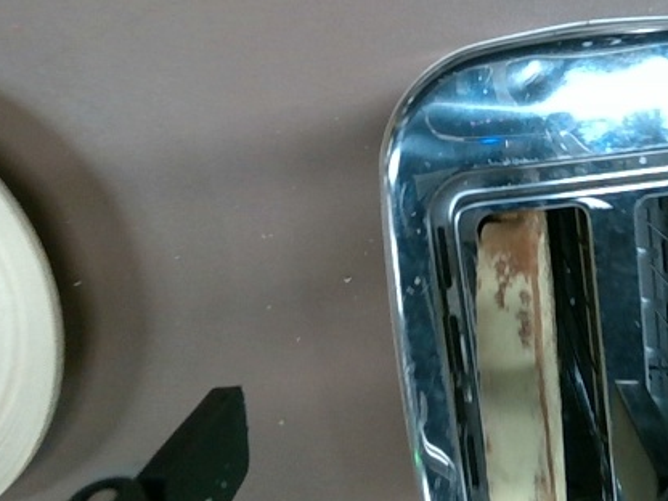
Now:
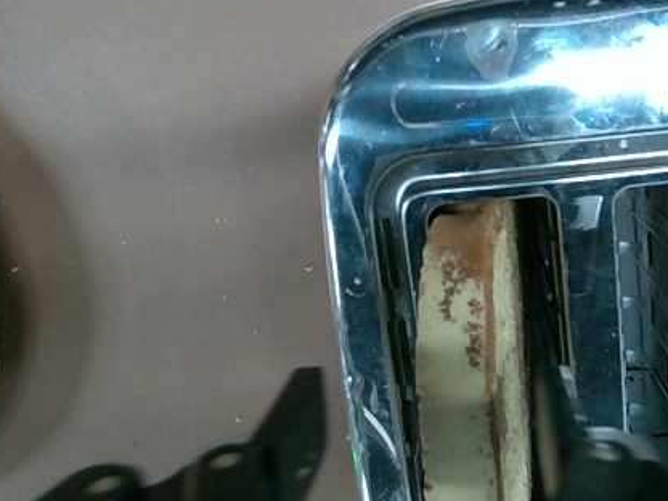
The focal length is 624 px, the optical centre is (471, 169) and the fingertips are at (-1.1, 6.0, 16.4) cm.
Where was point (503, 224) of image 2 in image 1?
[541, 229]
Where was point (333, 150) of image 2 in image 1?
[395, 169]
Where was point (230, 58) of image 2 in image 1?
[275, 87]
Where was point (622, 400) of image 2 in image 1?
[646, 387]
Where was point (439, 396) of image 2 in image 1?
[496, 372]
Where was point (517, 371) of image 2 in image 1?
[555, 358]
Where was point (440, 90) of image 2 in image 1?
[488, 117]
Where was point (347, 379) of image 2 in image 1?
[408, 367]
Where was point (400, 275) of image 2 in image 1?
[452, 276]
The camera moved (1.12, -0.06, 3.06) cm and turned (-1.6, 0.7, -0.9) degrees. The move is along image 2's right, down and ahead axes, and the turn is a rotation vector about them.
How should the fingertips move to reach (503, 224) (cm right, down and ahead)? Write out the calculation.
Match in image 1: (541, 229)
Lens distortion: small
Without the rotation = (541, 229) rotated by (1.6, -0.7, 0.9) degrees = (532, 212)
Disparity in x = 532 - 503 = 29 px
Pixels from centre = 532 - 471 = 61 px
Depth = (focal length * move right - pixels from centre * move ahead) / disparity = (624 * 1.12 - 61 * 3.06) / 29 = (698.88 - 186.66) / 29 = 512.22 / 29 = 17.7 cm
Right of the camera = (x - centre x) * depth / focal length = (503 - 471) * 17.7 / 624 = 0.9 cm
Down from the camera = (y - centre y) * depth / focal length = (224 - 169) * 17.7 / 624 = 1.6 cm
From the fingertips = (right, down, depth) - fingertips = (0.9, 1.6, 17.7) - (-1.1, 6.0, 16.4) = (2.0, -4.4, 1.3) cm
Between the fingers? no
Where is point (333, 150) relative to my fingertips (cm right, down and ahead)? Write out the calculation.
Match in image 1: (395, 169)
Lens distortion: small
Without the rotation = (395, 169) rotated by (1.6, -0.7, 0.9) degrees = (387, 150)
Disparity in x = 387 - 333 = 54 px
Pixels from centre = 387 - 471 = -84 px
Depth = (focal length * move right - pixels from centre * move ahead) / disparity = (624 * 1.12 - (-84) * 3.06) / 54 = (698.88 - (-257.04)) / 54 = 955.92 / 54 = 17.7 cm
Right of the camera = (x - centre x) * depth / focal length = (333 - 471) * 17.7 / 624 = -3.9 cm
Down from the camera = (y - centre y) * depth / focal length = (150 - 169) * 17.7 / 624 = -0.5 cm
From the fingertips = (right, down, depth) - fingertips = (-3.9, -0.5, 17.7) - (-1.1, 6.0, 16.4) = (-2.8, -6.5, 1.3) cm
Between the fingers? no
